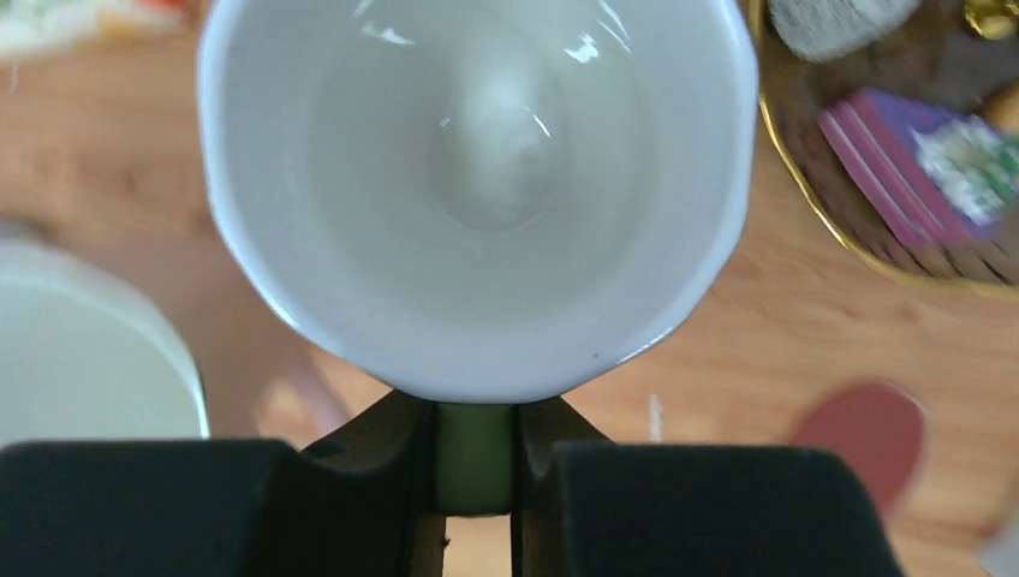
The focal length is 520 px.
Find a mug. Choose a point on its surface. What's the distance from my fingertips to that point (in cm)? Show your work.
Where the fingertips would meet: at (483, 353), depth ~ 14.9 cm
Mug: at (478, 155), depth ~ 10.5 cm
Ahead = object depth - fingertip depth = 10.5 - 14.9 = -4.4 cm
Right of the fingertips ~ 0.1 cm
Down from the fingertips ~ -4.6 cm
Straight-line distance = sqrt(ahead**2 + right**2 + down**2) = sqrt((-4.4)**2 + 0.1**2 + (-4.6)**2) = 6.4 cm
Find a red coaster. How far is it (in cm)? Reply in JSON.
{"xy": [868, 423], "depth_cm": 26.6}
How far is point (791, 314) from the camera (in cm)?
25.1
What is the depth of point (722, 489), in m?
0.032
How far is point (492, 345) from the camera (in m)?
0.086
